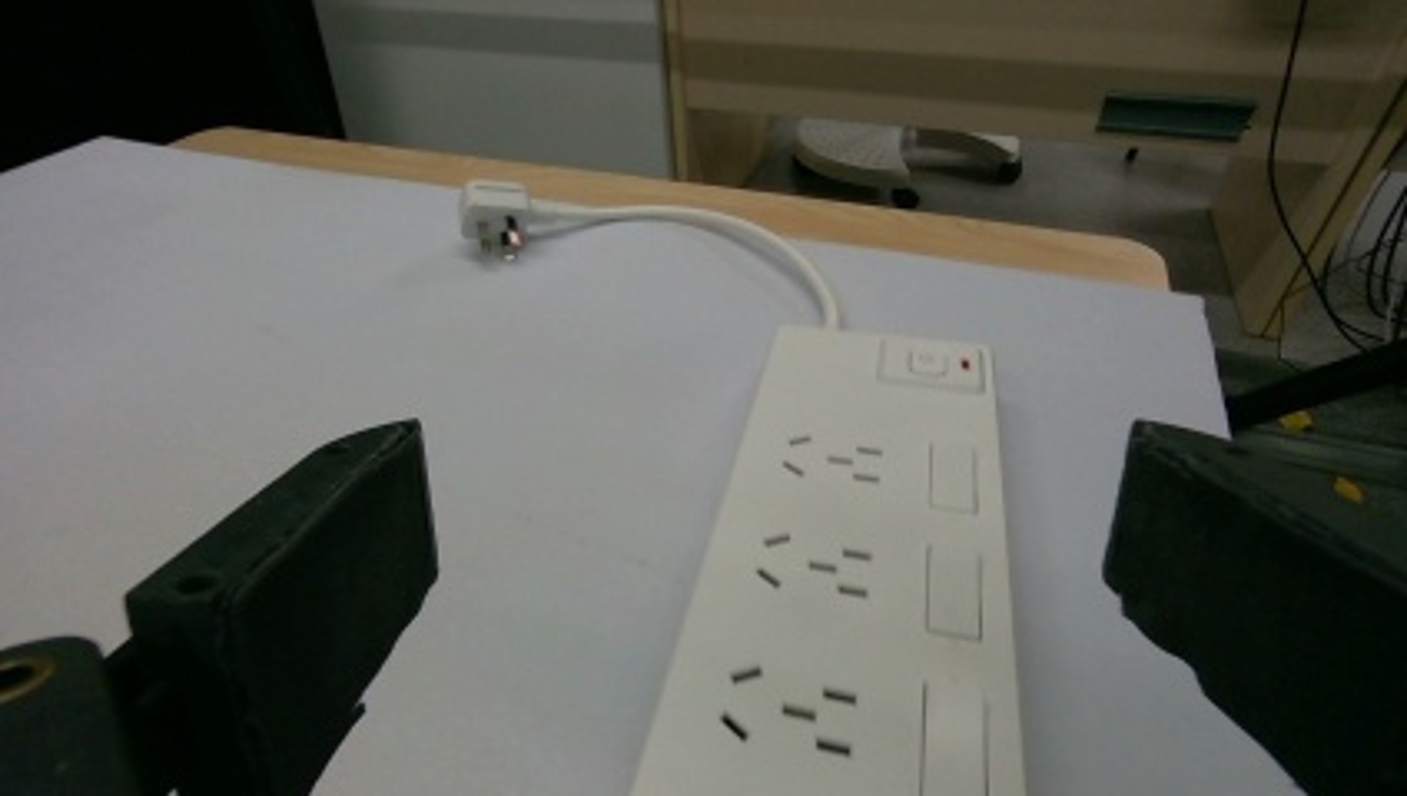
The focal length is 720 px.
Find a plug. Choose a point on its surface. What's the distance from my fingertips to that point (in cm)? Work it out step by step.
Where the fingertips would meet: at (759, 439), depth ≈ 11.2 cm
Plug: at (496, 207), depth ≈ 38.8 cm
Ahead = object depth - fingertip depth = 38.8 - 11.2 = 27.6 cm
Right of the fingertips ≈ -12.0 cm
Down from the fingertips ≈ -10.9 cm
Total distance = sqrt(ahead^2 + right^2 + down^2) = sqrt(27.6^2 + (-12.0)^2 + (-10.9)^2) = 32.0 cm
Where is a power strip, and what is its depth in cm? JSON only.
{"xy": [841, 691], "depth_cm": 17.4}
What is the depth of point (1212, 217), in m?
1.664
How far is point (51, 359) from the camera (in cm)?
34.8
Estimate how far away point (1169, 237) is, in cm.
160.9
